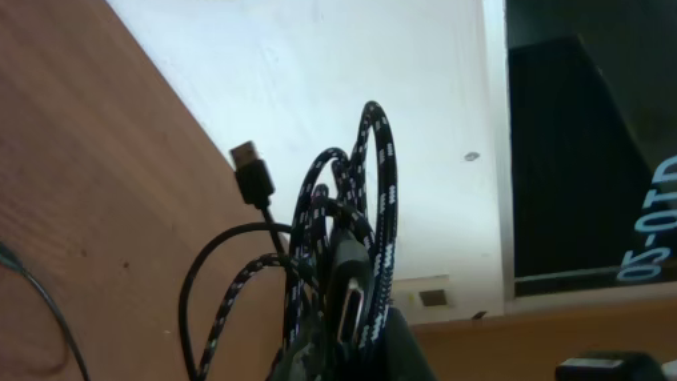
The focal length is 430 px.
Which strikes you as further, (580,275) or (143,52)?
(580,275)

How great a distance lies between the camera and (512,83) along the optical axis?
0.533 m

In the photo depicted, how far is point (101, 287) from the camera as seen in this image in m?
0.387

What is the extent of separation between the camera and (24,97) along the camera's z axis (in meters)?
0.345

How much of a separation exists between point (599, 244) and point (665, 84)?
37.9cm

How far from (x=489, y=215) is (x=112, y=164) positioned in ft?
1.758

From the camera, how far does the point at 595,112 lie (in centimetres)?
56.6

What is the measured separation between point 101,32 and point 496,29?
403mm

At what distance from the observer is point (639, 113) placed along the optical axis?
0.565 meters

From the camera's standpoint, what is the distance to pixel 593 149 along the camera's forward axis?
61.8 centimetres

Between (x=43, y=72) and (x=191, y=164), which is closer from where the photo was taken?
(x=43, y=72)

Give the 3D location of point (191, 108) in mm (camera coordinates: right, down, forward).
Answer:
(-183, -103, 548)

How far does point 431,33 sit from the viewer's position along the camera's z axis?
0.446 m

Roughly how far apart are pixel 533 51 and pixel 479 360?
0.708 m

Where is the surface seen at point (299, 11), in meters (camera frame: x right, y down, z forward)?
(-0.039, -0.182, 0.437)

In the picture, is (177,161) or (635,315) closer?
(177,161)

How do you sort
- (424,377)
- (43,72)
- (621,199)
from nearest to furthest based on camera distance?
1. (424,377)
2. (43,72)
3. (621,199)

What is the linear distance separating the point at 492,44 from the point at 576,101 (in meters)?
0.180

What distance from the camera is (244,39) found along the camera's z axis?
466mm

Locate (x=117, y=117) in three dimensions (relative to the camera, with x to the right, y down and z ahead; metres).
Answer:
(-0.216, -0.072, 0.435)

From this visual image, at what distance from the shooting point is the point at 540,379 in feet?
2.881

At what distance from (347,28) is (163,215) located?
0.913ft

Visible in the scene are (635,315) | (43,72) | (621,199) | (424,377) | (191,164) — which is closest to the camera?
(424,377)
